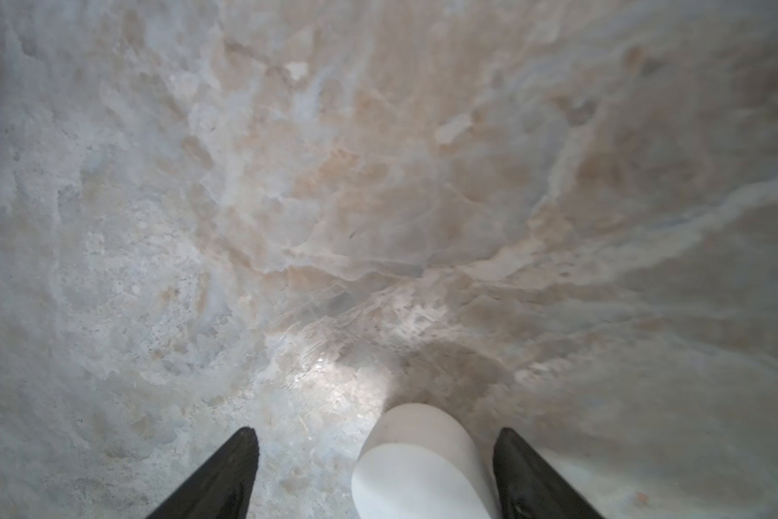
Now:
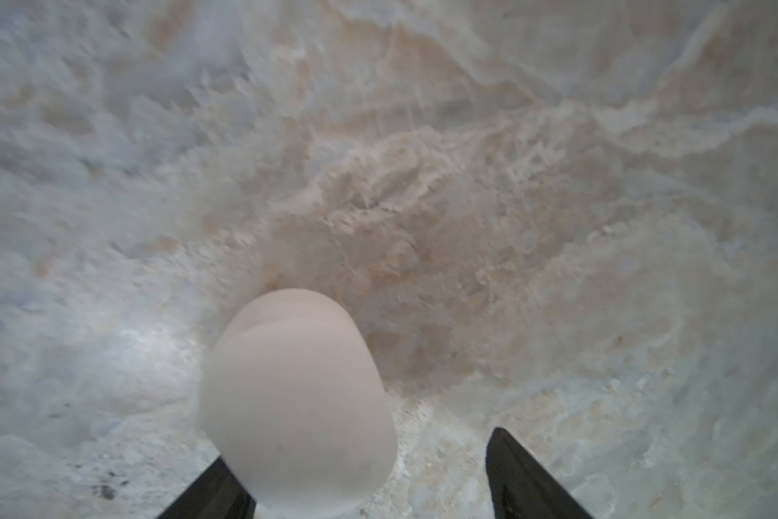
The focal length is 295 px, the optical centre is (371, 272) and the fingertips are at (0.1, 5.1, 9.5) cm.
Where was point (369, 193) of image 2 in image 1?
[303, 362]
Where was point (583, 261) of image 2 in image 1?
[522, 401]
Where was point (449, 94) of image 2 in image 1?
[332, 293]
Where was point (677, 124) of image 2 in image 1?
[585, 249]
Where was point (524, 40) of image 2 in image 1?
[371, 244]
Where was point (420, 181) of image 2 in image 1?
[333, 350]
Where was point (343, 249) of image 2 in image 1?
[299, 398]
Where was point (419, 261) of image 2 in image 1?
[351, 405]
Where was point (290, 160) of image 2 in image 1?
[258, 350]
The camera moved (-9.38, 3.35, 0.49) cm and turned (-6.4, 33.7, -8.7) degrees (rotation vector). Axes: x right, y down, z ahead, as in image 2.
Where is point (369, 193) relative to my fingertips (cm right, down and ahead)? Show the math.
Same point in image 1: (303, 362)
Lens distortion: small
With the camera's turn undone = (303, 362) rotated by (6.4, -33.7, 8.7) degrees = (47, 324)
Parallax in x = 47 - 369 = -322 px
Pixels from centre = 47 - 371 = -324 px
Depth = (focal length · move right - pixels from centre · move ahead) / parallax = (295 · (-9.38) - (-324) · 0.49) / (-322) = (-2767.1 - (-158.76)) / (-322) = -2608.34 / (-322) = 8.1 cm
Right of the camera ≈ -0.1 cm
Down from the camera ≈ -2.0 cm
From the fingertips = (right, down, depth) - fingertips = (-0.1, -2.0, 8.1) - (0.1, 5.1, 9.5) = (-0.2, -7.1, -1.4) cm
Is that point where the fingertips would close? no
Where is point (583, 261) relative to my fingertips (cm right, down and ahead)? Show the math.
Same point in image 1: (522, 401)
Lens distortion: small
With the camera's turn undone = (522, 401) rotated by (6.4, -33.7, 8.7) degrees = (319, 360)
Parallax in x = 319 - 583 = -264 px
Pixels from centre = 319 - 371 = -52 px
Depth = (focal length · move right - pixels from centre · move ahead) / parallax = (295 · (-9.38) - (-52) · 0.49) / (-264) = (-2767.1 - (-25.48)) / (-264) = -2741.62 / (-264) = 10.4 cm
Right of the camera = (x - centre x) · depth / focal length = (583 - 371) · 10.4 / 295 = 7.5 cm
Down from the camera = (y - centre y) · depth / focal length = (261 - 272) · 10.4 / 295 = -0.4 cm
From the fingertips = (right, down, depth) - fingertips = (7.5, -0.4, 10.4) - (0.1, 5.1, 9.5) = (7.4, -5.5, 0.9) cm
Is that point where the fingertips would close? no
